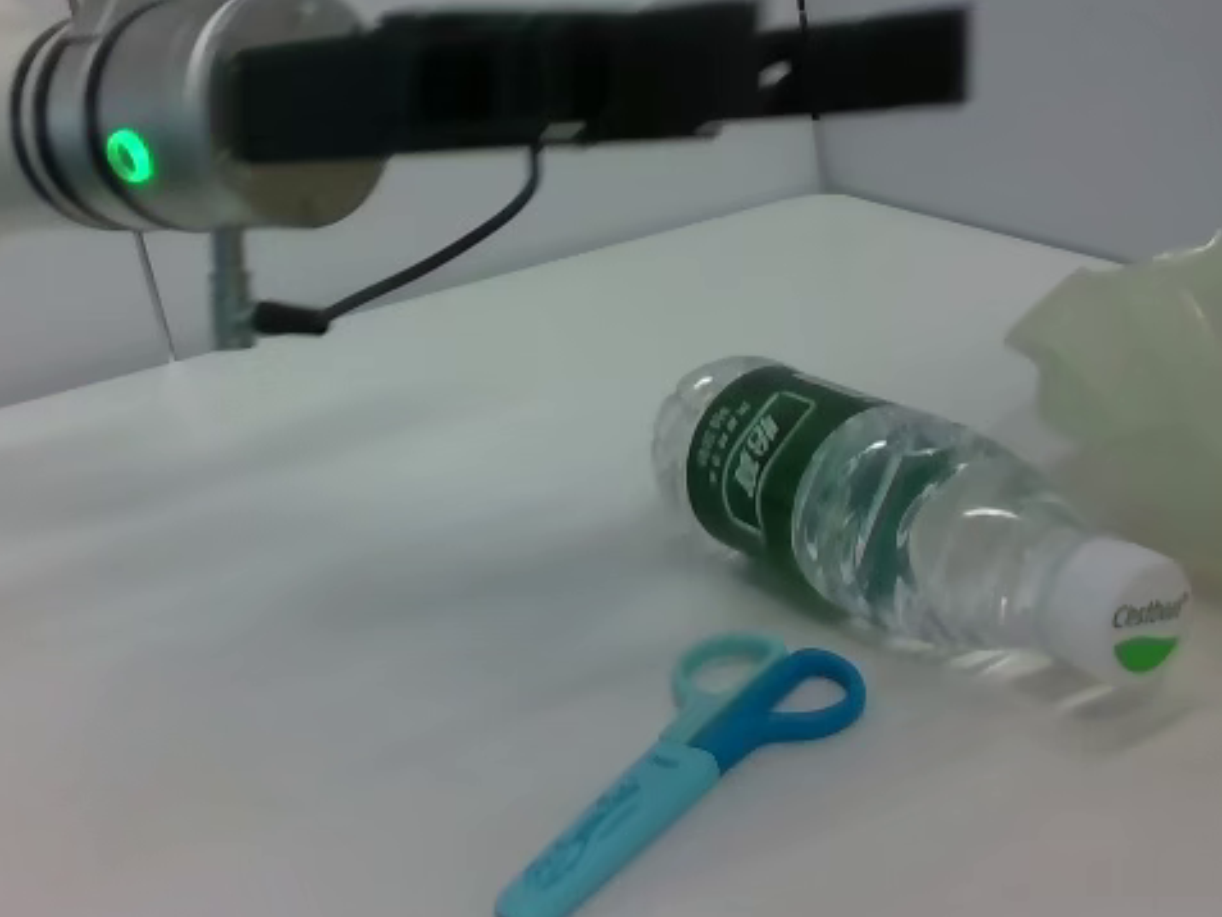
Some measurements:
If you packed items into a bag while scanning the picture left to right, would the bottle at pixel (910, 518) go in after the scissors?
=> yes
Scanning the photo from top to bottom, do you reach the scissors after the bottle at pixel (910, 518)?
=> yes
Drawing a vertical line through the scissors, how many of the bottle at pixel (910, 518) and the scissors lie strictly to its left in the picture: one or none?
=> none
